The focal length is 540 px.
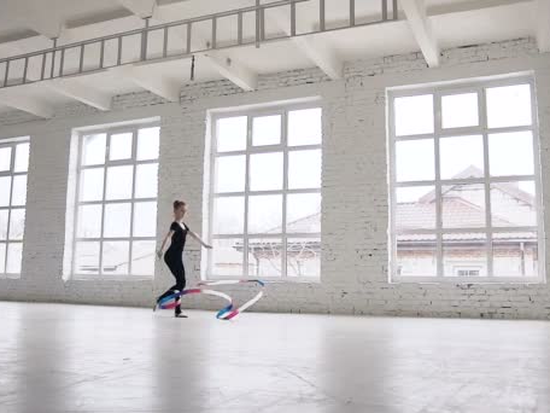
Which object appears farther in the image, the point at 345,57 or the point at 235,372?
the point at 345,57

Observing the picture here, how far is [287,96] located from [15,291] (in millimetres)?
6525

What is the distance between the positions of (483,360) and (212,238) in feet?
21.8

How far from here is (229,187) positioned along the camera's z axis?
924 cm

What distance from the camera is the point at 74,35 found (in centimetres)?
714

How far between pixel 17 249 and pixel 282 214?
587cm

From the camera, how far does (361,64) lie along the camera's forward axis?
8307 mm

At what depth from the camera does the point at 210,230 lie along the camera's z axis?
9192 mm

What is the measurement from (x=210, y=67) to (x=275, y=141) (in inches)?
62.9

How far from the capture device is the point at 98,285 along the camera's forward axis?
9788mm

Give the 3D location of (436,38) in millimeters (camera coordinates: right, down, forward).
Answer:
(2226, -2326, 7482)

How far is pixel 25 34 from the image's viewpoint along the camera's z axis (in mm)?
7555

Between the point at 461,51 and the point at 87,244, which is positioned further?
the point at 87,244

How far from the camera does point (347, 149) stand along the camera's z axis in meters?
8.17

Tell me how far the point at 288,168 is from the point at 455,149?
261 cm

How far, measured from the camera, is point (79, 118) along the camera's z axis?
34.4 ft

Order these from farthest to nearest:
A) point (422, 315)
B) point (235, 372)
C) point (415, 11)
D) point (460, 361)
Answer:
point (422, 315), point (415, 11), point (460, 361), point (235, 372)

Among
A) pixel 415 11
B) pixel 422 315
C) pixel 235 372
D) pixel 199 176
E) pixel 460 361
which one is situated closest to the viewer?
pixel 235 372

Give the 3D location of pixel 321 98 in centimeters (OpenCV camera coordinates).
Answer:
(73, -171, 856)

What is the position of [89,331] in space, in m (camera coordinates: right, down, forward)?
(-1.52, 1.03, 4.46)

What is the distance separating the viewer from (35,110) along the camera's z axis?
1054 centimetres

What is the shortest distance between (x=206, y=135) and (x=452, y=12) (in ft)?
14.4
